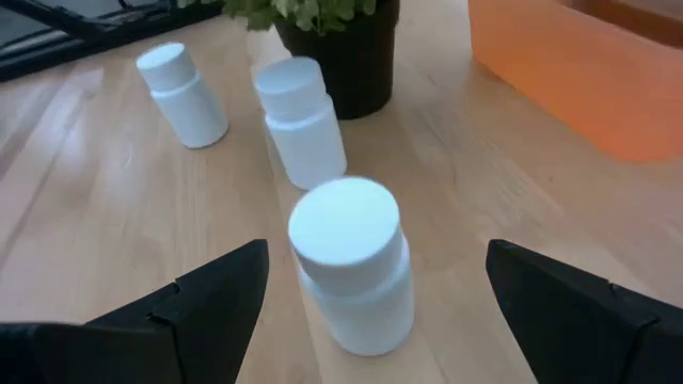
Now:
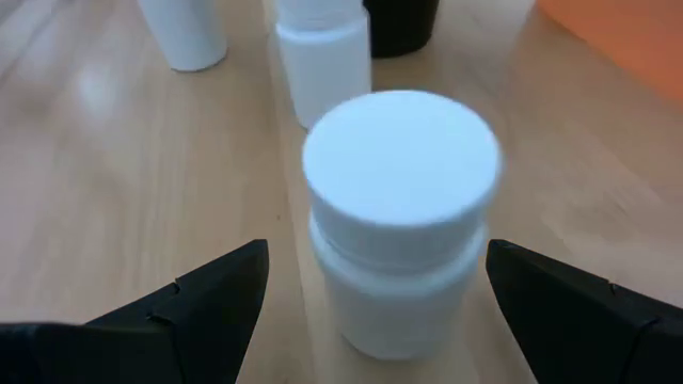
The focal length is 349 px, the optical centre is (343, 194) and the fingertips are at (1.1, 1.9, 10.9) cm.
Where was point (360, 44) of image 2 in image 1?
[329, 125]
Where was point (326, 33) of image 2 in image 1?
[301, 122]
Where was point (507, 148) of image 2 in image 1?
[452, 183]
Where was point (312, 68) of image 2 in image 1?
[296, 147]
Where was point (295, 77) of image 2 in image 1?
[284, 152]
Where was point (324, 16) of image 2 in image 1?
[299, 111]
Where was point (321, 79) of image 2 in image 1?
[304, 153]
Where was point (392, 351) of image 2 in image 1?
[370, 346]
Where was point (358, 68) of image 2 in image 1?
[331, 142]
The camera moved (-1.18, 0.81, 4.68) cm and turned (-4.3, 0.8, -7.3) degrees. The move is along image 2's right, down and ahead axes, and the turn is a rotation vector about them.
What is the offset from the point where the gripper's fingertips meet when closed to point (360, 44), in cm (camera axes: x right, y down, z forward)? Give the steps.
In image 1: (329, 125)
Lens distortion: small
Without the rotation = (329, 125) rotated by (4.3, -0.8, 7.3) degrees = (335, 96)
Shift in y = 96 − 44 = 52 px
Pixels from centre = 96 − 194 = -98 px
Depth = (focal length × move down − pixels from centre × move ahead) ÷ shift = (349 × 0.81 − (-98) × 4.68) ÷ 52 = (282.69 − (-458.64)) ÷ 52 = 741.33 ÷ 52 = 14.3 cm
Right of the camera = (x − centre x) × depth ÷ focal length = (360 − 343) × 14.3 ÷ 349 = 0.7 cm
Down from the camera = (y − centre y) × depth ÷ focal length = (44 − 194) × 14.3 ÷ 349 = -6.1 cm
Offset = (right, down, depth) − fingertips = (0.7, -6.1, 14.3) − (1.1, 1.9, 10.9) = (-0.4, -8.0, 3.4) cm
Between the fingers? no
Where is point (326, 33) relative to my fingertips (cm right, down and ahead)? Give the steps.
In image 1: (301, 122)
Lens distortion: small
Without the rotation = (301, 122) rotated by (4.3, -0.8, 7.3) degrees = (307, 89)
Shift in y = 89 − 33 = 56 px
Pixels from centre = 89 − 194 = -105 px
Depth = (focal length × move down − pixels from centre × move ahead) ÷ shift = (349 × 0.81 − (-105) × 4.68) ÷ 56 = (282.69 − (-491.4)) ÷ 56 = 774.09 ÷ 56 = 13.8 cm
Right of the camera = (x − centre x) × depth ÷ focal length = (326 − 343) × 13.8 ÷ 349 = -0.7 cm
Down from the camera = (y − centre y) × depth ÷ focal length = (33 − 194) × 13.8 ÷ 349 = -6.4 cm
Offset = (right, down, depth) − fingertips = (-0.7, -6.4, 13.8) − (1.1, 1.9, 10.9) = (-1.8, -8.3, 2.9) cm
Between the fingers? no
